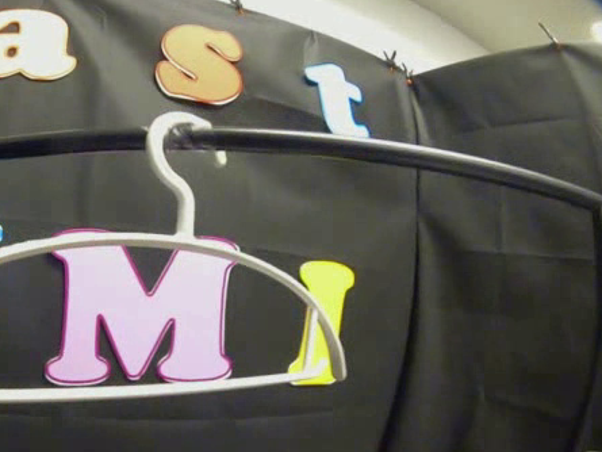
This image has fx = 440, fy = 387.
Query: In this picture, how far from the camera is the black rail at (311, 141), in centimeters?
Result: Maybe 29.0 cm.
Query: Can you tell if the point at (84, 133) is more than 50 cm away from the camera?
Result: No.
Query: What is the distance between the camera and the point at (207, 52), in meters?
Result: It's 0.951 m away.
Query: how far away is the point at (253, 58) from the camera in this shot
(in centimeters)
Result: Roughly 102.5 cm from the viewpoint.
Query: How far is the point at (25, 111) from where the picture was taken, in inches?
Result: About 26.3 in.
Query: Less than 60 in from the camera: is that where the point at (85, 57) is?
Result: Yes.
